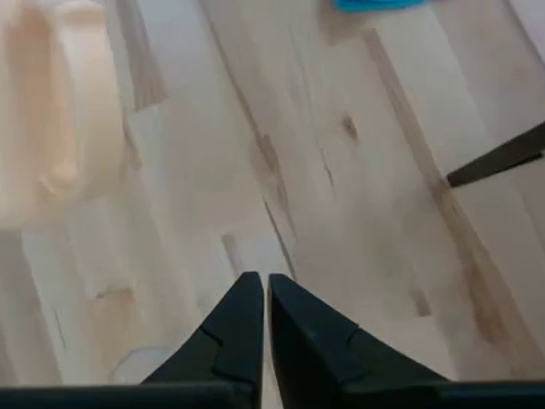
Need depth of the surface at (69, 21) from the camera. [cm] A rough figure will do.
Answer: 10 cm
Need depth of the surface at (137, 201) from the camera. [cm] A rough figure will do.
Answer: 37 cm
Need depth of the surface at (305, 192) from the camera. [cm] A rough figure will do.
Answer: 35 cm
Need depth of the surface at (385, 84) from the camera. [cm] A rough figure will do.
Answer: 35 cm
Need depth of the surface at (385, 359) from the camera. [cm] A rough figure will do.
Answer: 7 cm
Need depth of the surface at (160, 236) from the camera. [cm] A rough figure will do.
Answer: 36 cm
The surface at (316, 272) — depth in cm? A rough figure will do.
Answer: 34 cm
